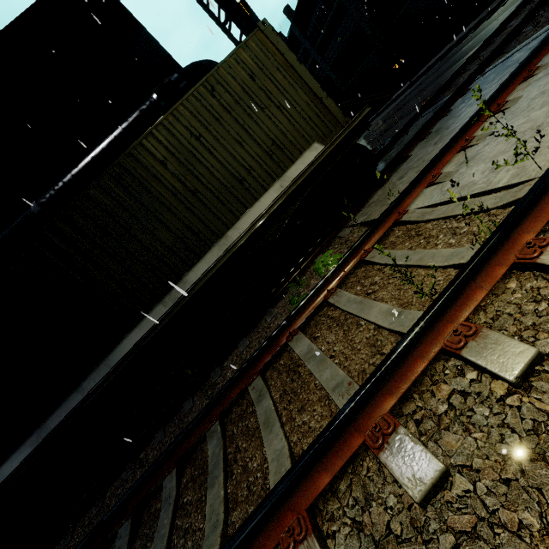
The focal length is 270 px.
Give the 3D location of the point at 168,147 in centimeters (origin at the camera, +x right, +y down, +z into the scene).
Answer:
(-207, -247, 535)

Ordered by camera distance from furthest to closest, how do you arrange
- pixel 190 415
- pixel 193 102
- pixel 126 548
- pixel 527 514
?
pixel 193 102 > pixel 190 415 > pixel 126 548 > pixel 527 514

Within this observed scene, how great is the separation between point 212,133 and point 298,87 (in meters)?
2.09

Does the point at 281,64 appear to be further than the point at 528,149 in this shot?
Yes

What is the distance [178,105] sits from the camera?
17.6ft

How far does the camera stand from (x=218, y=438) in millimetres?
3254

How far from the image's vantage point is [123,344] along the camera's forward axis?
5.30 m

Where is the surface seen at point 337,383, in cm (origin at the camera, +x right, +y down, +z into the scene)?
(55, 95, 239)

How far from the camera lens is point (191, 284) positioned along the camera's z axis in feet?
17.7

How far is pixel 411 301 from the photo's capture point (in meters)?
2.54

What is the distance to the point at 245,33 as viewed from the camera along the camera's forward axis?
8570 millimetres

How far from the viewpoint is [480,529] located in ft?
3.85

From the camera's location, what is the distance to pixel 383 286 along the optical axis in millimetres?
3117

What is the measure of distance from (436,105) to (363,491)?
9813 millimetres

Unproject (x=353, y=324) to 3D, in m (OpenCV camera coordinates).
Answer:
(0.87, 0.55, 3.01)

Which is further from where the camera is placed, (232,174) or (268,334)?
(232,174)

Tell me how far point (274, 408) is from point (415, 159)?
5468mm

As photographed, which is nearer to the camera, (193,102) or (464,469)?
(464,469)

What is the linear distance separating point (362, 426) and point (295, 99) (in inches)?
244

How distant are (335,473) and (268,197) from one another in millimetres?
4907

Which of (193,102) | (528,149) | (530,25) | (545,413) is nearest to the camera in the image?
(545,413)

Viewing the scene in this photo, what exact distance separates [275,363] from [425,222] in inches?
105

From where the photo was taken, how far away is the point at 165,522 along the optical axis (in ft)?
9.29
